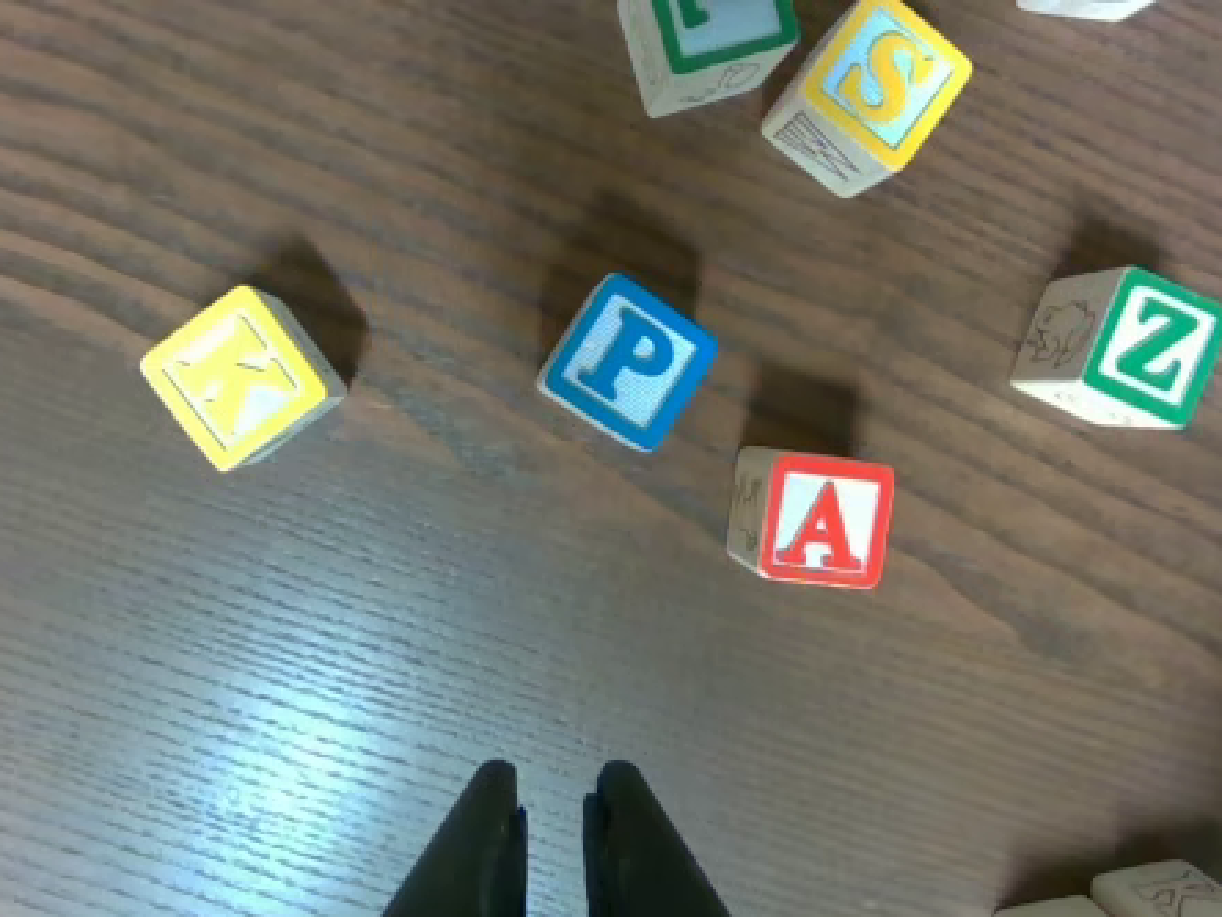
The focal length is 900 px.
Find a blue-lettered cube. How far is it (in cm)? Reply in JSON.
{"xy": [631, 359], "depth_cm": 19.9}
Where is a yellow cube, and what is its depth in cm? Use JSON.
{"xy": [240, 373], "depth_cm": 19.3}
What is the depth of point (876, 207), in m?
0.229
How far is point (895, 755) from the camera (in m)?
0.246
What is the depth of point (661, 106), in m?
0.213
